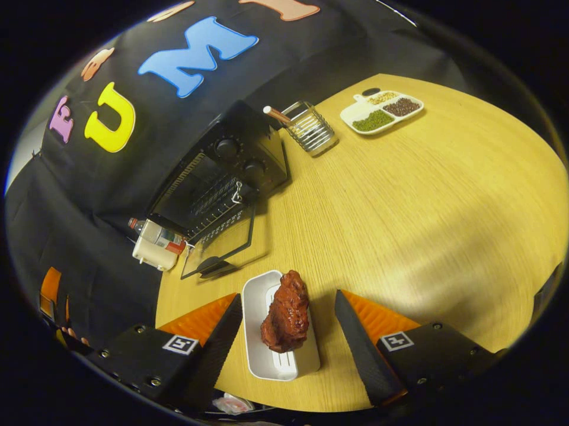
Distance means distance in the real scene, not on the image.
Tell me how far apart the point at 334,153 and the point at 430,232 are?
23.3cm

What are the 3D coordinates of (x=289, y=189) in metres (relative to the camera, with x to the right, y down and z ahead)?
(0.009, -0.050, 0.356)

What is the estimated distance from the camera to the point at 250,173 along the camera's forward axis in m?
0.321

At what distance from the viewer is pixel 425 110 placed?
0.213m

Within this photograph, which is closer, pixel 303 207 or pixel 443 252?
pixel 443 252

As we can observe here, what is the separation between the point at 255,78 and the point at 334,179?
0.442 meters

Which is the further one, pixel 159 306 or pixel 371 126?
pixel 159 306

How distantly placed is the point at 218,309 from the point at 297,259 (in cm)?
15.1

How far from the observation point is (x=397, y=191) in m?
0.197

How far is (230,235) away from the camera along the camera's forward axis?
1.115 feet

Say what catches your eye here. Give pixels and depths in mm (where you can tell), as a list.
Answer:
- white toaster [150,257]: 518 mm
- table [438,195]: 155 mm
- white tray [258,335]
- black oven [224,171]
- wire holder [310,127]
- white divided dish [382,112]: 264 mm

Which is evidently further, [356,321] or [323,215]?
[323,215]

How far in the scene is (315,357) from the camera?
0.444ft

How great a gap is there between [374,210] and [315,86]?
19.03 inches

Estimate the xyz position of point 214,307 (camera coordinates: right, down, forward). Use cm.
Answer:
(-4.9, 7.6, 11.3)

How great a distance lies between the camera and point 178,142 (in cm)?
58.5

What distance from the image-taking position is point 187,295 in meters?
0.414

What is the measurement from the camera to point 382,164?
0.769 feet
